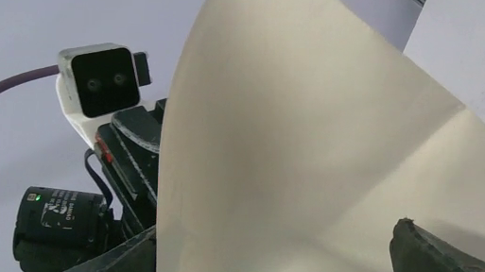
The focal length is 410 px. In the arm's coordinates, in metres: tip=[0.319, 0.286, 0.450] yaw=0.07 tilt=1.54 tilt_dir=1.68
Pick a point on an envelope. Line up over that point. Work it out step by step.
Envelope: at (323, 145)
Where the gripper would land: (337, 247)
Error right in the picture ≈ 0.021 m (measured parallel to the ground, though from here the point appears left of the landing spot)
Error up in the picture ≈ 0.027 m
Picture right, in the arm's axes = (cos(yaw), sin(yaw)) = (cos(0.07), sin(0.07)) = (0.998, 0.070)
Picture up, in the arm's axes = (-sin(yaw), cos(yaw)) = (-0.070, 0.998)
Move = error right * picture right + error up * picture up = 0.021 * (0.998, 0.070) + 0.027 * (-0.070, 0.998) = (0.019, 0.028) m
Target = tip + move = (0.319, 0.286) + (0.019, 0.028) = (0.338, 0.314) m
Length of the move = sqrt(0.019^2 + 0.028^2) = 0.034 m
Lined up before the move (within 0.02 m)? 0.034 >= 0.02, so no
